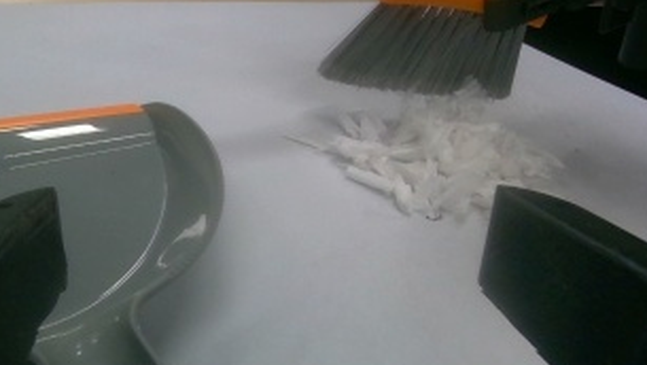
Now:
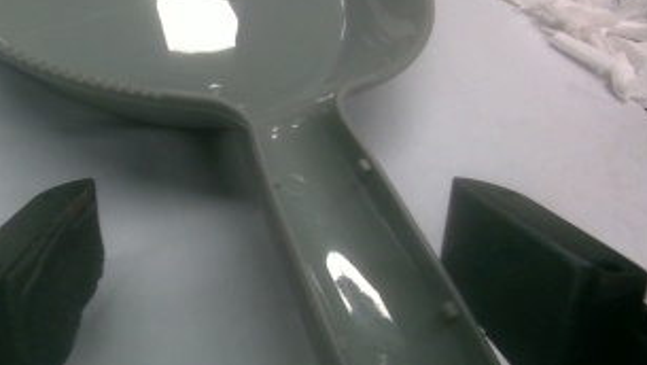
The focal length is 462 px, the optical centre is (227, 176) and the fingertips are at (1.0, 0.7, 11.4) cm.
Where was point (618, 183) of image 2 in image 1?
[413, 292]
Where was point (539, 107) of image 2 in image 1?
[343, 237]
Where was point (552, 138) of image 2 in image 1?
[357, 265]
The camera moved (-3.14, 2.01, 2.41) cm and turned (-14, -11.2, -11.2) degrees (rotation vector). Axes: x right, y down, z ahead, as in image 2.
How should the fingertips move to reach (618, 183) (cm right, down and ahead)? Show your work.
Same point in image 1: (413, 292)
Lens distortion: small
Corrected for the turn = (413, 292) rotated by (14, 11.2, 11.2) degrees = (500, 227)
Shift in x = 500 − 618 = -118 px
Pixels from centre = 500 − 227 = 273 px
Depth = (focal length × move right − pixels from centre × move ahead) / shift = (462 × (-3.14) − 273 × 2.41) / (-118) = (-1450.68 − 657.93) / (-118) = -2108.61 / (-118) = 17.9 cm
Right of the camera ≈ 15.3 cm
Down from the camera ≈ 0.3 cm
From the fingertips = (right, down, depth) − fingertips = (15.3, 0.3, 17.9) − (1.0, 0.7, 11.4) = (14.3, -0.4, 6.5) cm
If I closed now, would that point be between the fingertips? no
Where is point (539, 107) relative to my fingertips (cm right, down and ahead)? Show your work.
Same point in image 1: (343, 237)
Lens distortion: small
Corrected for the turn = (343, 237) rotated by (14, 11.2, 11.2) degrees = (440, 156)
Shift in x = 440 − 539 = -99 px
Pixels from centre = 440 − 227 = 213 px
Depth = (focal length × move right − pixels from centre × move ahead) / shift = (462 × (-3.14) − 213 × 2.41) / (-99) = (-1450.68 − 513.33) / (-99) = -1964.01 / (-99) = 19.8 cm
Right of the camera = (x − centre x) × depth / focal length = (539 − 227) × 19.8 / 462 = 13.4 cm
Down from the camera = (y − centre y) × depth / focal length = (107 − 176) × 19.8 / 462 = -3.0 cm
From the fingertips = (right, down, depth) − fingertips = (13.4, -3.0, 19.8) − (1.0, 0.7, 11.4) = (12.4, -3.7, 8.4) cm
If I closed now, would that point be between the fingertips? no
